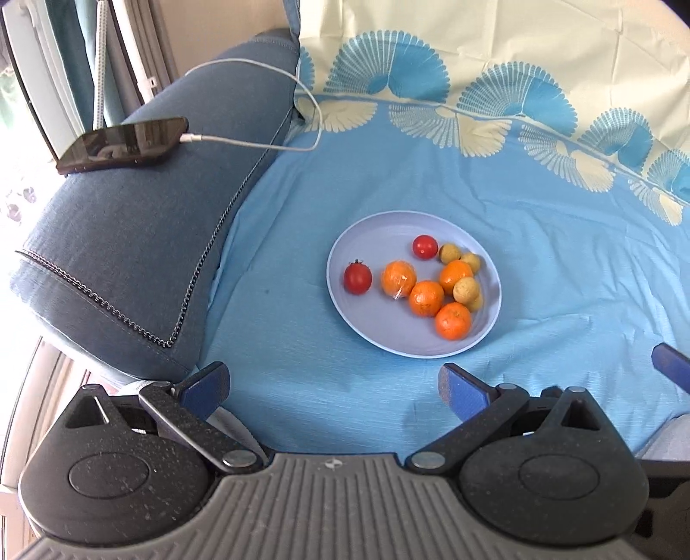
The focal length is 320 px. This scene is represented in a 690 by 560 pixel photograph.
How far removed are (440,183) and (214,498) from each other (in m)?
0.49

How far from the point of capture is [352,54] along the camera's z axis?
20.32 inches

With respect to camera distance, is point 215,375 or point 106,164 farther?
point 106,164

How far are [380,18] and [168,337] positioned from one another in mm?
651

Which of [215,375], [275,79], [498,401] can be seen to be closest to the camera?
[498,401]

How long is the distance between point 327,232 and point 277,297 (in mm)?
109

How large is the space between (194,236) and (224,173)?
0.10 meters

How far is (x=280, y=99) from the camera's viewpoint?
0.49 m

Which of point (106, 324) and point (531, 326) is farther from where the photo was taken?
point (531, 326)

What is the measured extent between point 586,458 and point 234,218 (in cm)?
42.4

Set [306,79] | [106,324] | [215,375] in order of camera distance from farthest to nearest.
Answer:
[306,79], [106,324], [215,375]

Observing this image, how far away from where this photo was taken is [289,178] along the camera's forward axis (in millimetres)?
465

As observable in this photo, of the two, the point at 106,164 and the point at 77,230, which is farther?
the point at 106,164

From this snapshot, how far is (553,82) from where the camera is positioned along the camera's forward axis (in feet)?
1.50

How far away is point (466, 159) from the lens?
1.623 feet

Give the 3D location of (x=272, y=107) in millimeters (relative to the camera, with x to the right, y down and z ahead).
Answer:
(-104, -296, 459)

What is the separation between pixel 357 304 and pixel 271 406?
0.14 metres

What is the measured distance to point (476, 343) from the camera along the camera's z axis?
0.993 feet

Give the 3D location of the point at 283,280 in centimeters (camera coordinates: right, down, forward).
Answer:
(-5.9, -0.9, 35.9)

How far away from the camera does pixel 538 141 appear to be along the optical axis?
52.3 cm

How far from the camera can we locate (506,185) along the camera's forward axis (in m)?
0.46

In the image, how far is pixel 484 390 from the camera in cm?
9.8

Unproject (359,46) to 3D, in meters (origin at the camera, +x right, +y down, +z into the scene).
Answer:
(0.045, -0.479, 0.504)
